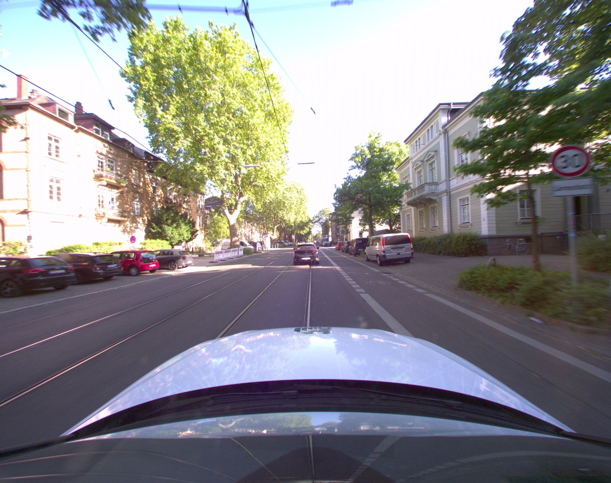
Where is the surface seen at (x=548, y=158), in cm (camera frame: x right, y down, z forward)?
(454, -153, 434)

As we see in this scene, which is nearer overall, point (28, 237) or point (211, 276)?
point (211, 276)

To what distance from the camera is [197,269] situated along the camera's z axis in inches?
622

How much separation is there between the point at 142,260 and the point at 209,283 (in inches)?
281

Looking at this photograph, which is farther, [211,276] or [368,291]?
[211,276]

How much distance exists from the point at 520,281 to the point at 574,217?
1550cm

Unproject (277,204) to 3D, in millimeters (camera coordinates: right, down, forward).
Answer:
(-9224, -10067, 65711)

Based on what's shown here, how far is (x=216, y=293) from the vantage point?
284 inches

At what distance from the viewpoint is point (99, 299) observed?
720 cm

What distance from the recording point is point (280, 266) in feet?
47.1

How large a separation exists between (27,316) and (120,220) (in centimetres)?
2550

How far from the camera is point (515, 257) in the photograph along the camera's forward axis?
12.6 metres

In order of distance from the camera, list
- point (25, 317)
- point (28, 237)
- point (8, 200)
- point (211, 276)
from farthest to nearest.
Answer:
point (8, 200), point (28, 237), point (211, 276), point (25, 317)

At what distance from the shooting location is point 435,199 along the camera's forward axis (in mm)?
19423

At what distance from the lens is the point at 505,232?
14045 mm

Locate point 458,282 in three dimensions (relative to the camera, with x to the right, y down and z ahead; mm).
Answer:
(4600, 1303, 7064)

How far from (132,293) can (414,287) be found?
378 inches

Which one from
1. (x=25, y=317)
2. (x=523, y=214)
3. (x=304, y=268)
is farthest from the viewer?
(x=523, y=214)

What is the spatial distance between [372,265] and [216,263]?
13932mm

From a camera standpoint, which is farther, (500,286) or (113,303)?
(113,303)

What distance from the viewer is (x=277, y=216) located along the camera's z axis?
229 feet

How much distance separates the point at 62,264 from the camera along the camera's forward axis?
911 centimetres

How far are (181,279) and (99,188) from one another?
21.9 m
